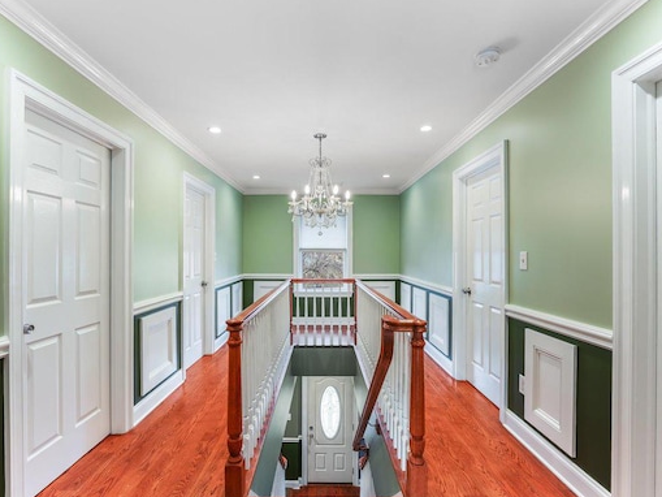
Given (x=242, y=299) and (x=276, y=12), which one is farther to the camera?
(x=242, y=299)

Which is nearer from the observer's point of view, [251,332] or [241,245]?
[251,332]

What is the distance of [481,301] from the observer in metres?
3.29

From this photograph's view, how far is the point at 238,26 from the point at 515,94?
6.11 feet

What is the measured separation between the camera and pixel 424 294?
4657mm

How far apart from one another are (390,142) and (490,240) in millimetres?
1384

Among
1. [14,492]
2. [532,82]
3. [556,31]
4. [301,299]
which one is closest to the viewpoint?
[14,492]

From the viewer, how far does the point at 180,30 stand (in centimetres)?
179

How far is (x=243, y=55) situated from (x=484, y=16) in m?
1.27

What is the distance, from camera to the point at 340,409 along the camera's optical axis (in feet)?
20.8

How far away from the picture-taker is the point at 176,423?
255 centimetres

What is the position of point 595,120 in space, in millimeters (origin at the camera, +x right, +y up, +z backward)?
(1330, 643, -1828)

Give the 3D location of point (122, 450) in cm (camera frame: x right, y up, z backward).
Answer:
(-136, -132, -217)

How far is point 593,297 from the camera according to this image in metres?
1.81

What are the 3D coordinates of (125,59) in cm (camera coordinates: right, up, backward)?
(-122, 112, -205)

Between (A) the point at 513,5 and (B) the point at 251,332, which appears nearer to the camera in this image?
(A) the point at 513,5

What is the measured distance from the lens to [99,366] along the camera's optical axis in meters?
2.27

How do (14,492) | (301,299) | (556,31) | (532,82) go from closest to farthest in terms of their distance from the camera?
(14,492) → (556,31) → (532,82) → (301,299)

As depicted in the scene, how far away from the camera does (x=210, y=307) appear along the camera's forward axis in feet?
13.9

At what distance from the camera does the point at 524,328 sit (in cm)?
239

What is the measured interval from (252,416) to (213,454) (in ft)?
1.28

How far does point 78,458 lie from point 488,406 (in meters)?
3.02

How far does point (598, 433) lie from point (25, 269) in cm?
297
